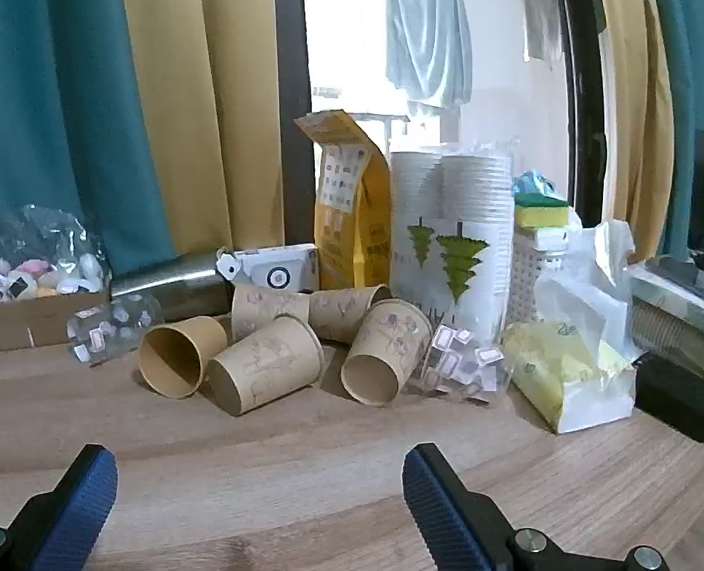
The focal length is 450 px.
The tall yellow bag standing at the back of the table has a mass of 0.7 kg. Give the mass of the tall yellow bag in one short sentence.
The tall yellow bag has a mass of 0.7 kg.

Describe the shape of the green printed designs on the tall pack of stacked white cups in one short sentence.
They are shaped like pointed, tiered trees.

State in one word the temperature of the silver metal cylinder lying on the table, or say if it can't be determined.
Unknown

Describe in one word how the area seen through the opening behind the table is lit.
Bright

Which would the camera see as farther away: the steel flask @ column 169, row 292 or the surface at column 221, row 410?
Looks like the steel flask @ column 169, row 292.

